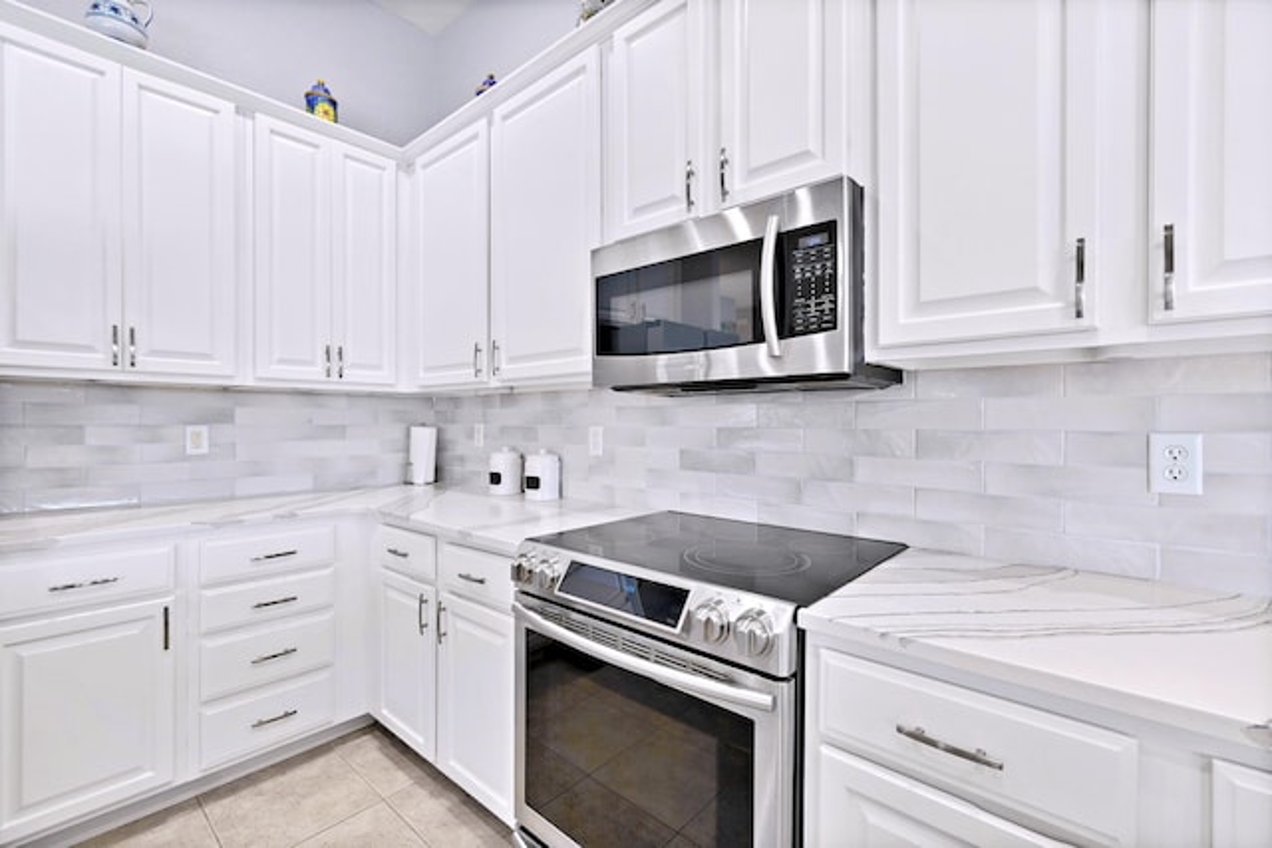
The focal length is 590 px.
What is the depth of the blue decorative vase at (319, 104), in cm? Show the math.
Opposite edges: (321, 79), (321, 118)
Actual size ≈ 16.9 cm
Apparent size = 118 - 79 = 39 px
Depth = focal length * actual size / apparent size = 590 * 16.9 / 39 = 255.7 cm
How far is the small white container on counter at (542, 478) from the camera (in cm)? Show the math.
Opposite edges: (543, 449), (543, 502)
Actual size ≈ 21.1 cm
Apparent size = 502 - 449 = 53 px
Depth = focal length * actual size / apparent size = 590 * 21.1 / 53 = 234.9 cm
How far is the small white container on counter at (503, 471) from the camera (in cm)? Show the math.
Opposite edges: (504, 446), (504, 495)
Actual size ≈ 20.7 cm
Apparent size = 495 - 446 = 49 px
Depth = focal length * actual size / apparent size = 590 * 20.7 / 49 = 249.2 cm
